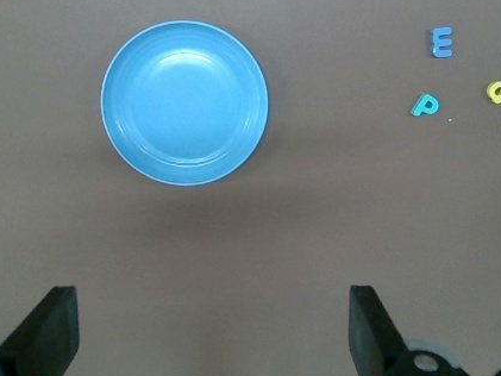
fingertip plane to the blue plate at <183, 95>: 16 inches
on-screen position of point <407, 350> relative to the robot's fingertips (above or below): Below
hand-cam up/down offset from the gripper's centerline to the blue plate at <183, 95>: Up: 2 inches
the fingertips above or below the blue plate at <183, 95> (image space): Below
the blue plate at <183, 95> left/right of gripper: Left
